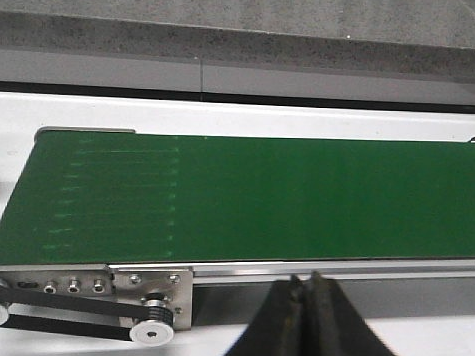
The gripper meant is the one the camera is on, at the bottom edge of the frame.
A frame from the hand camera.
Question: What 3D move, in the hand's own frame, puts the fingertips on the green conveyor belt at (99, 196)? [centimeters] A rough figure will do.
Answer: 15 cm to the left / 5 cm down / 25 cm forward

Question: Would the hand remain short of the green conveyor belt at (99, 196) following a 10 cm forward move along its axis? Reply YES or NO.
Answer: YES

